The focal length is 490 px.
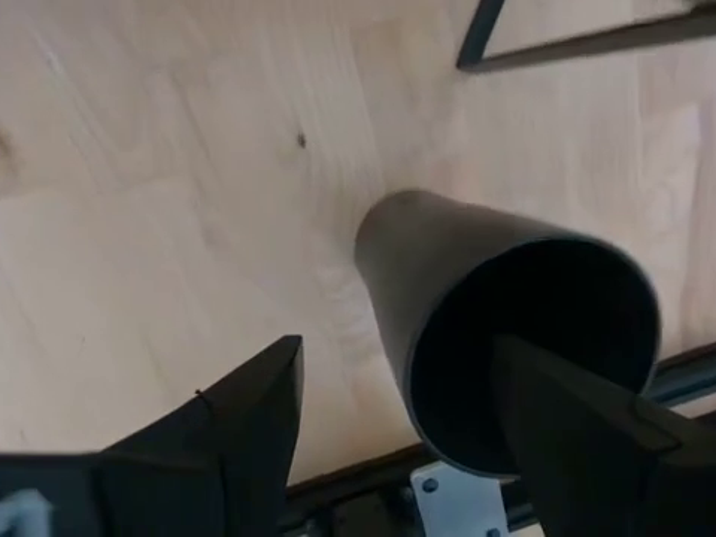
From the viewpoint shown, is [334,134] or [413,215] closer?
[413,215]

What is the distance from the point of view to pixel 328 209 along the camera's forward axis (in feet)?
0.79

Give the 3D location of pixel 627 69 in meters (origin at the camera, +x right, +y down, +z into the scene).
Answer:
(0.138, -0.103, 0.250)

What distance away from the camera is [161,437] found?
60 millimetres

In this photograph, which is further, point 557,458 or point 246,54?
point 246,54

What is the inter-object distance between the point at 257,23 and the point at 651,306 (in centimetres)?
18.8

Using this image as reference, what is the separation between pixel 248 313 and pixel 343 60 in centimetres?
13.3

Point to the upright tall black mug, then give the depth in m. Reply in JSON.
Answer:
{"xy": [512, 322], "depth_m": 0.184}

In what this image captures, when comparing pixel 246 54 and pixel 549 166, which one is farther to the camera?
pixel 549 166

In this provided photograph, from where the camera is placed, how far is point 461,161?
0.25 meters

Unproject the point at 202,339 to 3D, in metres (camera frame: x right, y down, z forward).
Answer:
(-0.082, 0.037, 0.250)

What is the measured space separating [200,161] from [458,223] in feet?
0.42

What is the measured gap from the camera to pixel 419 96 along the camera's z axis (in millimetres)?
233

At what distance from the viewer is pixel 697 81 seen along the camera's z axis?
0.26 m

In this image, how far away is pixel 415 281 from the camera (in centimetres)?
14.0

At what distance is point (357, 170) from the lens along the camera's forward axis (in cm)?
23.9

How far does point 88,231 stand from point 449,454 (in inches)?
7.44

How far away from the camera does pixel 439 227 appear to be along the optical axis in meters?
0.16
